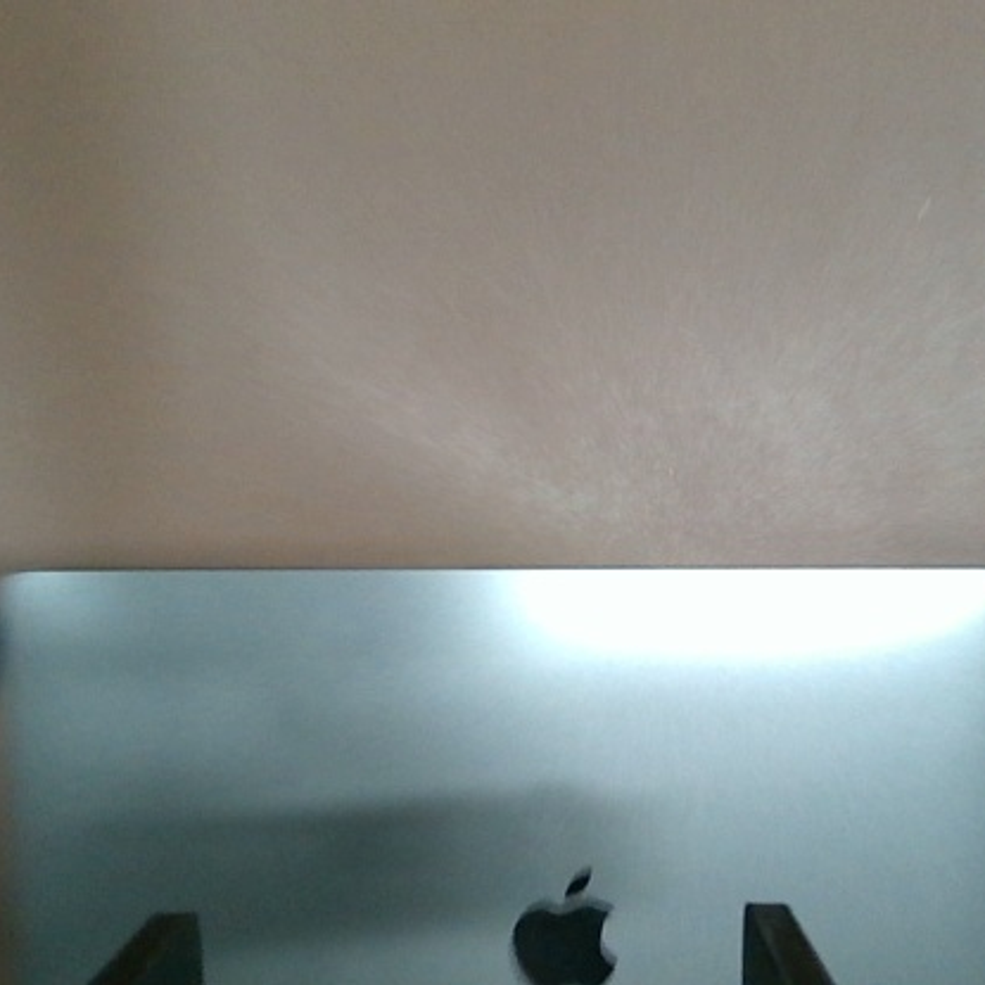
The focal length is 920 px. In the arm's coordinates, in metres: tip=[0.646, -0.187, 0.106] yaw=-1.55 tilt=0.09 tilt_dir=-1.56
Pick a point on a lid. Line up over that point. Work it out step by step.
Lid: pixel (530, 763)
Going straight down, the gripper lands at: (467, 762)
Offset right in the image ≈ 0.019 m
Offset up in the image ≈ -0.001 m
Image right, in the arm's axes = (cos(yaw), sin(yaw)) = (cos(-1.55), sin(-1.55)) = (0.021, -1.000)
Image up, in the arm's axes = (-sin(yaw), cos(yaw)) = (1.000, 0.021)
Move = offset right × image right + offset up × image up = 0.019 × (0.021, -1.000) + (-0.001) × (1.000, 0.021) = (-0.001, -0.019) m
New position = tip + move = (0.646, -0.187) + (-0.001, -0.019) = (0.645, -0.206) m
Distance to move = √((-0.001)² + (-0.019)²) = 0.019 m
Already lined up (within 0.02 m)? 0.019 < 0.02, so yes
